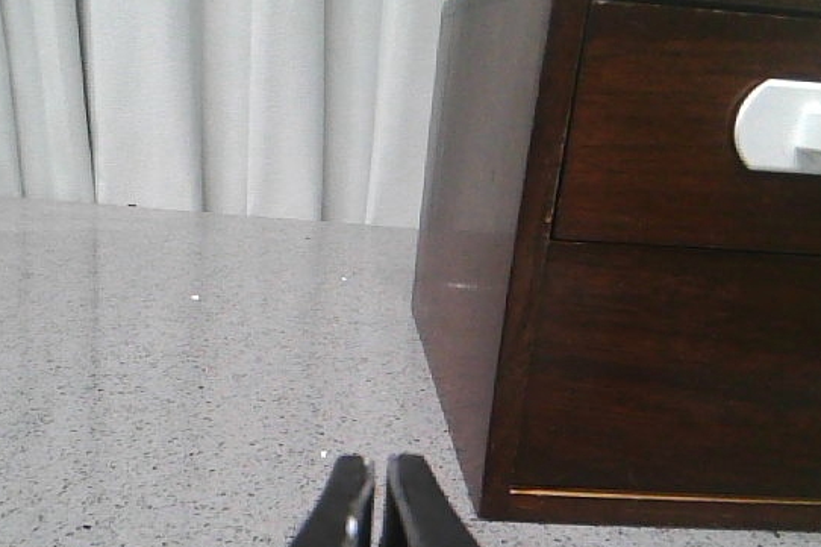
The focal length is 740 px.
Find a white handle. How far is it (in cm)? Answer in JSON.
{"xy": [809, 126], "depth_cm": 25.1}
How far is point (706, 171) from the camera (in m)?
0.263
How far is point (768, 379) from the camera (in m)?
0.290
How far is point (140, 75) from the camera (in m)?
0.722
